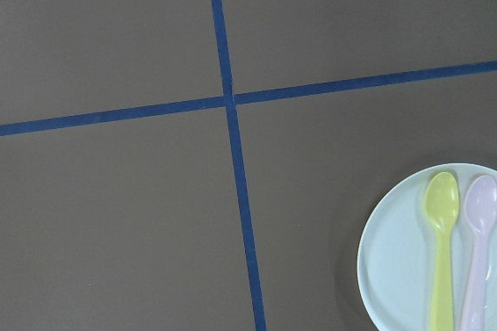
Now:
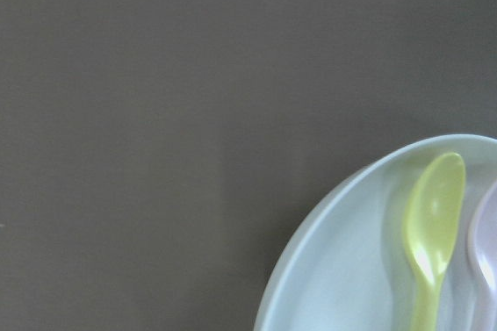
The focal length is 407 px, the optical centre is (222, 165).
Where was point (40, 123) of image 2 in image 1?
[309, 179]
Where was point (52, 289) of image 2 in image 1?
[320, 255]
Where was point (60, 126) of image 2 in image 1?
[317, 180]
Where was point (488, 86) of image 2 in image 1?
out of view
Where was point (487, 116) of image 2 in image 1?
out of view
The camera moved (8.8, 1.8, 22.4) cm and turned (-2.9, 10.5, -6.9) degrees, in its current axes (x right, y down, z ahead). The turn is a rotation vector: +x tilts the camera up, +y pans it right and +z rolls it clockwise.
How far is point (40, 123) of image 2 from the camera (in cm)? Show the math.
Match in image 1: (309, 179)
Lens distortion: small
Corrected for the turn = (309, 179) rotated by (2.9, -10.5, 6.9) degrees = (232, 164)
Parallax in x = 232 - 40 = 192 px
Pixels from centre = 232 - 222 = 10 px
Depth = (focal length * move right - pixels from centre * move ahead) / parallax = (407 * 8.8 - 10 * 22.4) / 192 = (3581.6 - 224) / 192 = 3357.6 / 192 = 17.5 cm
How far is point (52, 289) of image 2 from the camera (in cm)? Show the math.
Match in image 1: (320, 255)
Lens distortion: small
Corrected for the turn = (320, 255) rotated by (2.9, -10.5, 6.9) degrees = (233, 238)
Parallax in x = 233 - 52 = 181 px
Pixels from centre = 233 - 222 = 11 px
Depth = (focal length * move right - pixels from centre * move ahead) / parallax = (407 * 8.8 - 11 * 22.4) / 181 = (3581.6 - 246.4) / 181 = 3335.2 / 181 = 18.4 cm
